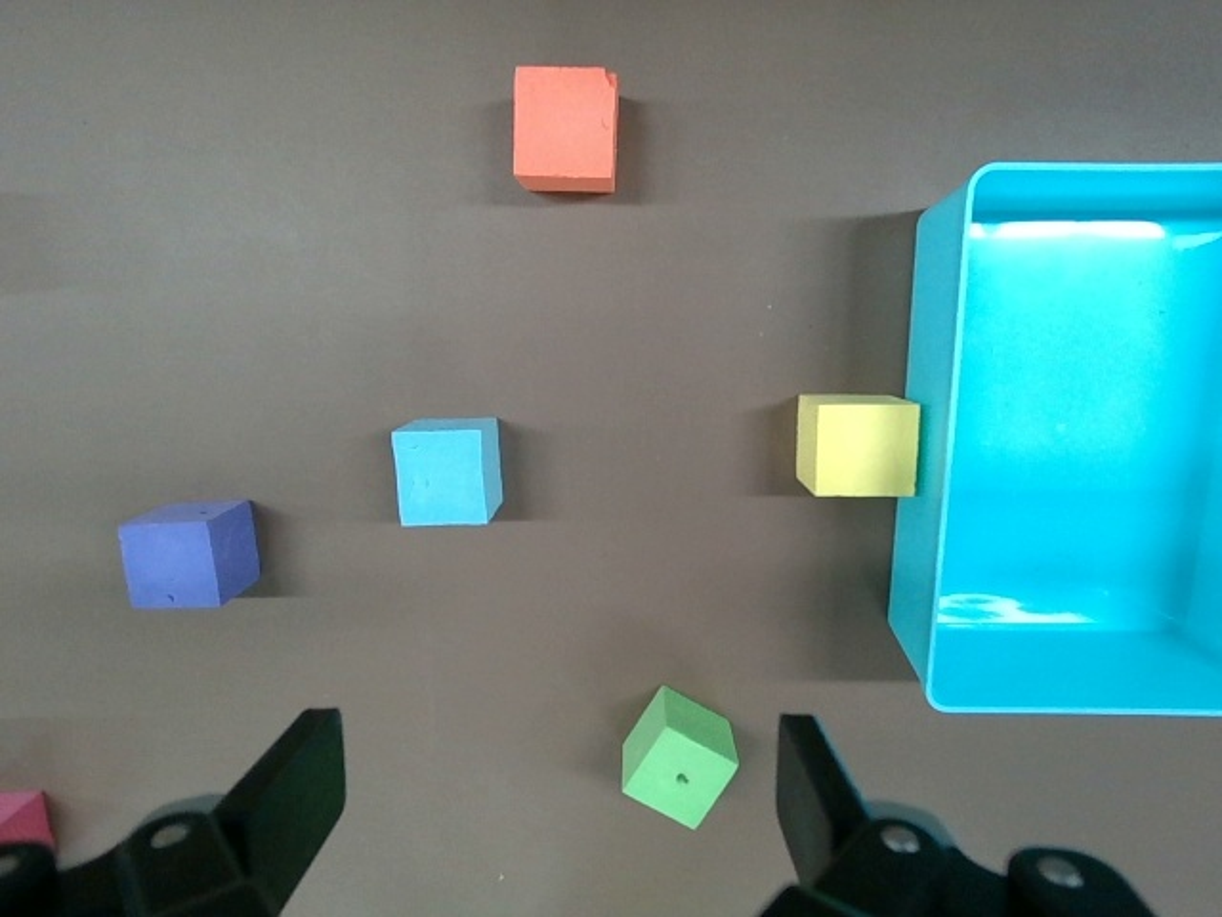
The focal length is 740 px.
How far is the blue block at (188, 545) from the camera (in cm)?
53.2
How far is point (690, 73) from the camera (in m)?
0.481
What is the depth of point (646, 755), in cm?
51.4
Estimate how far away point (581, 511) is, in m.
0.540
